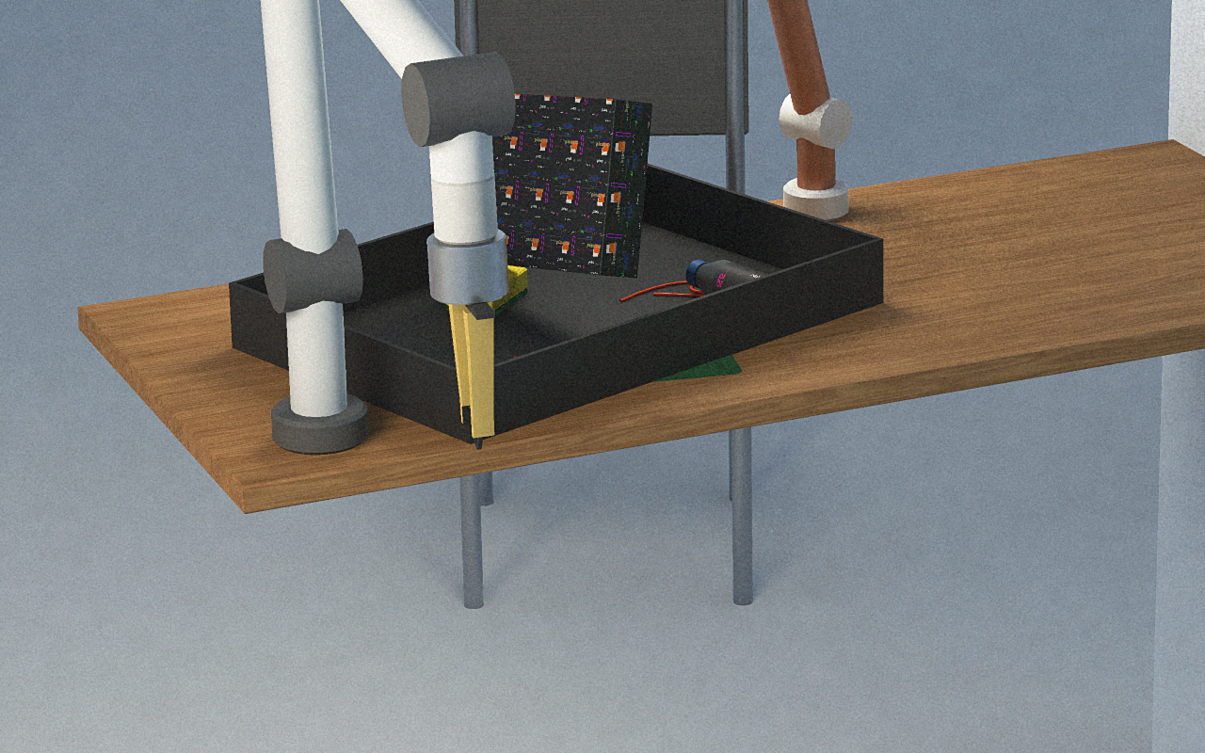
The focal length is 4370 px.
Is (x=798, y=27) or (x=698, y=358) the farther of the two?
(x=798, y=27)

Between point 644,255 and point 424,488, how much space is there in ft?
5.40

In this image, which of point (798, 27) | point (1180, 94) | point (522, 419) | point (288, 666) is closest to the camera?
point (522, 419)

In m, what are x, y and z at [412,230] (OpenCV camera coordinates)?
(-0.212, -0.163, 4.875)

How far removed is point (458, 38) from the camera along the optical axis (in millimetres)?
6271

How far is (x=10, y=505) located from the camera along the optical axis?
21.500 feet

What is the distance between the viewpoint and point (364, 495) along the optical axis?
21.532ft

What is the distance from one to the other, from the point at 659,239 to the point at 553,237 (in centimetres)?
34.1

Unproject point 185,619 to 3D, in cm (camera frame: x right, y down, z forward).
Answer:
(-58.6, 34.2, 614.5)

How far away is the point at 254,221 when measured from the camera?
7776mm

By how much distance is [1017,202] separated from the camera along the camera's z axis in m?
5.16

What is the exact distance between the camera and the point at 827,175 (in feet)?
16.73

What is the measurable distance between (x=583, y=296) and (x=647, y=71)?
57.38 inches

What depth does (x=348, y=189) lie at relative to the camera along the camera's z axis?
7.93 metres

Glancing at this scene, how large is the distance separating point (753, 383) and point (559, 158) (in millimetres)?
338

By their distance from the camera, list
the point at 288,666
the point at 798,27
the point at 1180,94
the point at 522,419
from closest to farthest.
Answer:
the point at 522,419 → the point at 798,27 → the point at 1180,94 → the point at 288,666

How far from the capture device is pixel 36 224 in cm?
778.6

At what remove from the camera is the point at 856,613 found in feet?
20.08

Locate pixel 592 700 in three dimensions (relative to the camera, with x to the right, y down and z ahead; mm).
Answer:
(-13, 435, 5867)

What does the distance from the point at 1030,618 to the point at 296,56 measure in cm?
207.0

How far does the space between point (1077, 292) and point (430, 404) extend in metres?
0.80

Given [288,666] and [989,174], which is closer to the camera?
[989,174]

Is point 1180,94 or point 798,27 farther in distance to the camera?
point 1180,94
